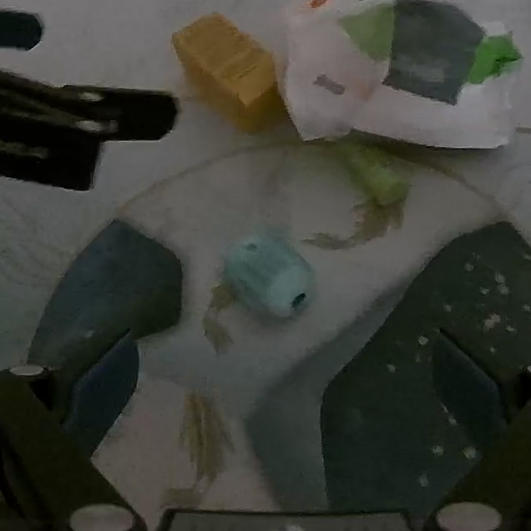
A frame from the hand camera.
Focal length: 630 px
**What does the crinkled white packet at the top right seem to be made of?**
It seems to be made of thin plastic.

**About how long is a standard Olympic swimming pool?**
50 metres

**How wide is the pale blue roll seen at [269, 278] from the gripper's point of view? (in centimeters) Digits only.**
3.4

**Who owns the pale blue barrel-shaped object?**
Can't tell from the photo.

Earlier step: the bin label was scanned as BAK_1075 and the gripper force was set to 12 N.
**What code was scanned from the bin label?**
The code scanned from the bin label was BAK_1075.

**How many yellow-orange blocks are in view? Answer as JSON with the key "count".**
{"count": 1}

